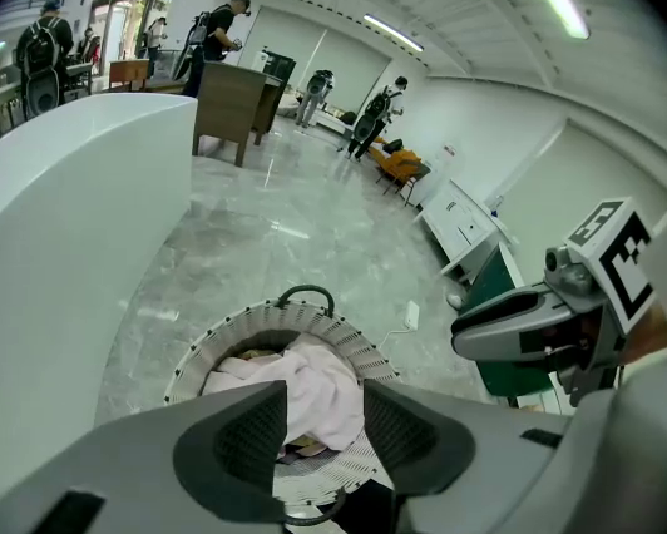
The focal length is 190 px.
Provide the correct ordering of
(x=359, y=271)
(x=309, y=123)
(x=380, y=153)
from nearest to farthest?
(x=359, y=271) → (x=380, y=153) → (x=309, y=123)

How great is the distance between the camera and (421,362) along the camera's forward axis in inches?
38.86

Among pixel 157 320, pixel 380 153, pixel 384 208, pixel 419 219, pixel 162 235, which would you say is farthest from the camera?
pixel 380 153

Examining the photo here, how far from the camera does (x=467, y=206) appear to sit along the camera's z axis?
6.017 feet

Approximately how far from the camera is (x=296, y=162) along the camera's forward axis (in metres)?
2.007

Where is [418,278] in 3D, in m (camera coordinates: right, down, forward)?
(0.739, 0.095, 1.590)

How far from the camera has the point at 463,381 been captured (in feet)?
3.467

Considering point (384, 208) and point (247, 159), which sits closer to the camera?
point (247, 159)

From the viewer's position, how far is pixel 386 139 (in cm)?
466.8

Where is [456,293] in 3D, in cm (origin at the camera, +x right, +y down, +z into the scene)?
(133.2, 26.6, 184.4)

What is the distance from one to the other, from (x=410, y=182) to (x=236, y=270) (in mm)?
3027

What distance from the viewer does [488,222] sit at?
61.49 inches

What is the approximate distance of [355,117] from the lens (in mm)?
4452

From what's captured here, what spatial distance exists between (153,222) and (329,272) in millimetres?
890

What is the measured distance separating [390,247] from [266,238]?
43.66 inches

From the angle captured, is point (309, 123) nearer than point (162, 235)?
No

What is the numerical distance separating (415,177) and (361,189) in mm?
1041

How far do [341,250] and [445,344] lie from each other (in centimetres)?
102.2

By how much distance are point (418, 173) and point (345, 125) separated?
3160mm

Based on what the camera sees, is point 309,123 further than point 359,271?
Yes

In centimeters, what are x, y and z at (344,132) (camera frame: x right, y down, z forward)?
(31.0, -364.1, 463.5)

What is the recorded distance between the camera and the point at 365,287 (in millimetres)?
1164

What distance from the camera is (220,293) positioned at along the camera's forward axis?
27.74 inches
